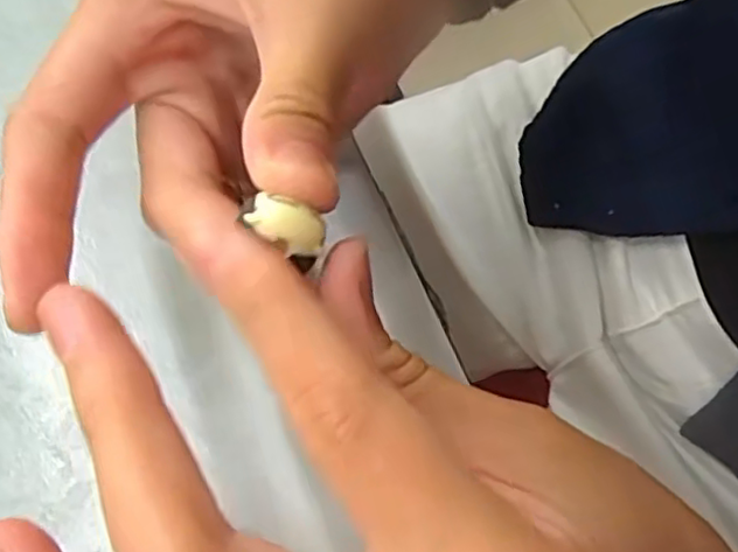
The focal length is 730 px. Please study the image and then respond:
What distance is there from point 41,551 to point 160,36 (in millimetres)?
108

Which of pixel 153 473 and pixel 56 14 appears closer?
pixel 153 473

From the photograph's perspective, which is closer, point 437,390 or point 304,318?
point 304,318

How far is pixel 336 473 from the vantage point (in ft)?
0.339

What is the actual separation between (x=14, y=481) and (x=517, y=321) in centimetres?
29.0

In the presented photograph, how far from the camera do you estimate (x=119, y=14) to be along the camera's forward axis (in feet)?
0.498

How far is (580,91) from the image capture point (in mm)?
396

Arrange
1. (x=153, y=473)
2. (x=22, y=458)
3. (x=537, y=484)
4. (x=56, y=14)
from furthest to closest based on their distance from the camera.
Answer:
(x=56, y=14), (x=22, y=458), (x=537, y=484), (x=153, y=473)

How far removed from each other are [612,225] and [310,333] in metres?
0.278

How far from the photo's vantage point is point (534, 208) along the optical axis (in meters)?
0.389

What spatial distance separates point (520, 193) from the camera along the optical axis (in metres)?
0.398

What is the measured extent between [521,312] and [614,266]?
0.062 metres

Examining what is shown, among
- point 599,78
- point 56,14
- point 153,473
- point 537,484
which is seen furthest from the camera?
point 599,78

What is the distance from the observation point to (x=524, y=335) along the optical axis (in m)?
0.412

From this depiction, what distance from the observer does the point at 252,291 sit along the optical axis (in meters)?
0.116

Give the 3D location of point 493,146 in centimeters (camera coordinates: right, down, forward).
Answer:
(6.6, -6.9, 40.0)

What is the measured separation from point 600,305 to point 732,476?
0.322ft

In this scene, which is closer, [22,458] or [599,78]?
[22,458]

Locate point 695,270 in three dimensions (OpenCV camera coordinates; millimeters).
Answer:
(143, -2, 330)

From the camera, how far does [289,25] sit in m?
0.153

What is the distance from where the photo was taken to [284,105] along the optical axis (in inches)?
5.55

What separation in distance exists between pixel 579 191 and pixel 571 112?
4.7 cm

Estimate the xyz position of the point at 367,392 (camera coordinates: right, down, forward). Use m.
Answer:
(0.000, 0.017, 0.107)
